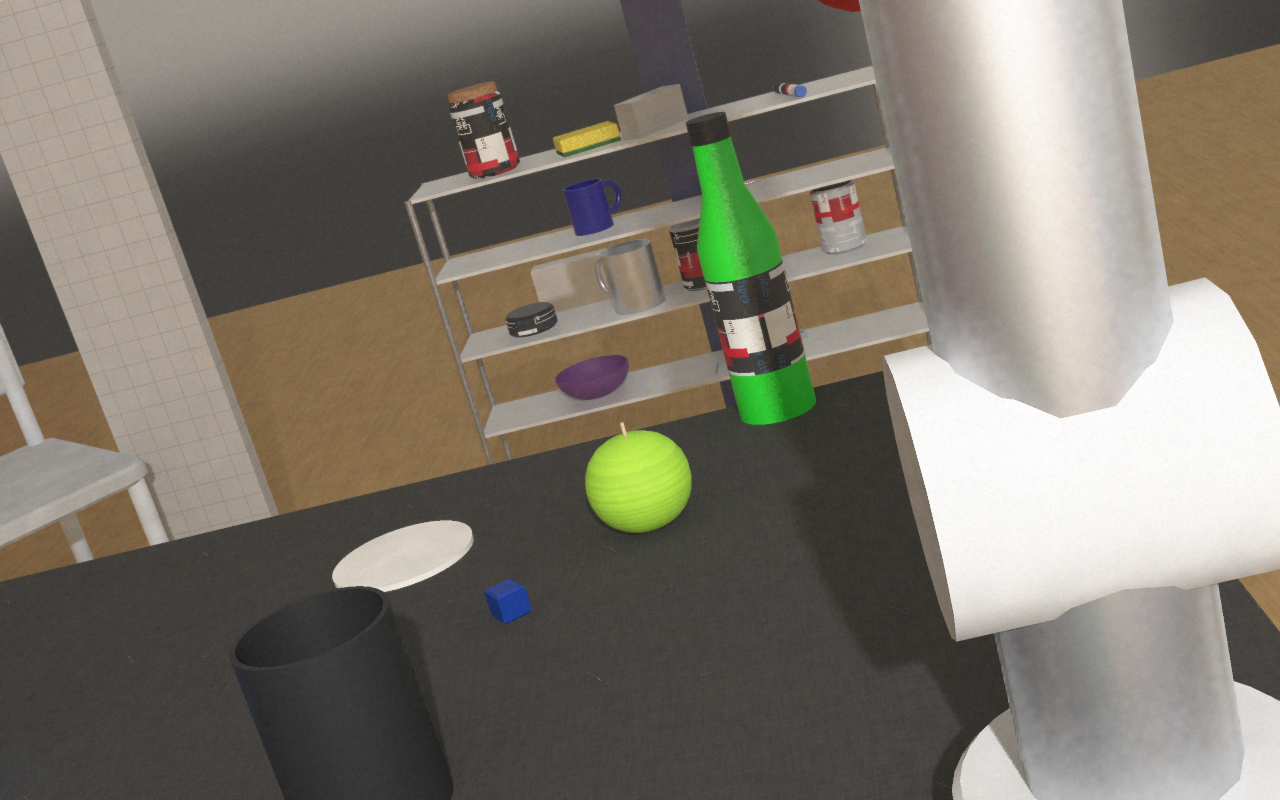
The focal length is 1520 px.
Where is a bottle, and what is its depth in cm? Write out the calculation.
Pixel: (747, 285)
Endpoints: (705, 115), (781, 421)
Span in pixels = √((781 − 705)² + (421 − 115)²) = 315 px
Physical span ≈ 23.4 cm
Distance from the camera = focal length × physical span / span in pixels = 1520 × 23.4 / 315 = 112.9 cm
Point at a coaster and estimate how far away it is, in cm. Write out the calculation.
Pixel: (404, 556)
Endpoints: (333, 580), (472, 534)
Span in pixels = √((472 − 333)² + (580 − 534)²) = 146 px
Physical span ≈ 10.2 cm
Distance from the camera = focal length × physical span / span in pixels = 1520 × 10.2 / 146 = 106.2 cm
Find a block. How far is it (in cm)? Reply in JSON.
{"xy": [508, 601], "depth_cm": 93.1}
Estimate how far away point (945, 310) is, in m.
0.51
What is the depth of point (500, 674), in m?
0.87
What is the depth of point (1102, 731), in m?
0.54
